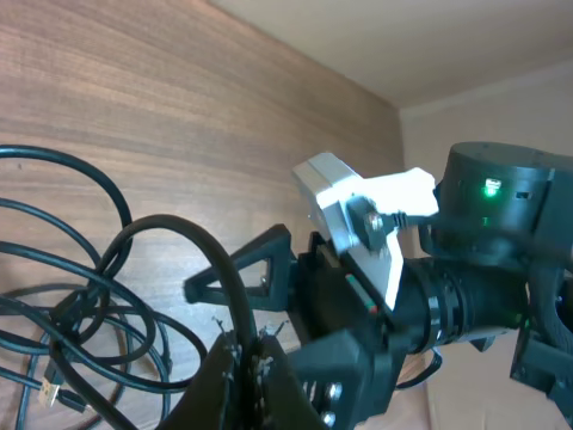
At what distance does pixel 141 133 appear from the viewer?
41.6 cm

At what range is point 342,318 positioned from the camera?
7.76 inches

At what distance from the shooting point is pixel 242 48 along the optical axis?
56.7 centimetres

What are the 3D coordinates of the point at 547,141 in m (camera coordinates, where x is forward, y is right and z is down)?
(0.823, 0.520, -0.147)

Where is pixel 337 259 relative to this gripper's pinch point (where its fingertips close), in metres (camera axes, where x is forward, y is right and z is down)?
(0.133, 0.039, -0.008)

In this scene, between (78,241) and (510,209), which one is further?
(78,241)

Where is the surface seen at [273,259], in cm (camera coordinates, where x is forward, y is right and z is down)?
(23.9, -0.8, 2.8)

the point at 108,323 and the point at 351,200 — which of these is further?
the point at 108,323

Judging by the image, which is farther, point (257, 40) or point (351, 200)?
point (257, 40)

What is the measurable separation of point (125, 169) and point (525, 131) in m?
0.810

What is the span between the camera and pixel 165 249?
421 mm

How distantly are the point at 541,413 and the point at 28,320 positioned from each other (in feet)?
3.070

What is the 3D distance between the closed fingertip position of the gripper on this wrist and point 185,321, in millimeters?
363

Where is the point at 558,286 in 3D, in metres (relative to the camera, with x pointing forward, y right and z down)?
(0.215, 0.141, 0.037)

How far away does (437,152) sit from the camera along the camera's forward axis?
0.944 m

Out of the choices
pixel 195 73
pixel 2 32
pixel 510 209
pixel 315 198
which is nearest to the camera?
pixel 315 198

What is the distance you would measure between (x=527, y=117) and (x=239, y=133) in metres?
0.646

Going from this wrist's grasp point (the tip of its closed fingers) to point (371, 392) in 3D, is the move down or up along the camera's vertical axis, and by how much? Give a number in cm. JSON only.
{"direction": "down", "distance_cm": 5.2}

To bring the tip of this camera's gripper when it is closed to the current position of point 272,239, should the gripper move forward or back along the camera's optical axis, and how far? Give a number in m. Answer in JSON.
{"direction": "forward", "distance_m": 0.146}

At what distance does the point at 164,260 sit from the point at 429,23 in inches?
22.06

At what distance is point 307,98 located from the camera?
0.685 m

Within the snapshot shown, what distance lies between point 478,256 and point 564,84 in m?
0.784

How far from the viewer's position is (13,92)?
31.9 centimetres

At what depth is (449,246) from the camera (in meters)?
0.233

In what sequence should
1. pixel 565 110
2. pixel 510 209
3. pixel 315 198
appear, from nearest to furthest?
pixel 315 198 < pixel 510 209 < pixel 565 110

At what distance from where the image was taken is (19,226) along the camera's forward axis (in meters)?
0.310

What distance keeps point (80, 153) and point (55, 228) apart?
7.8 cm
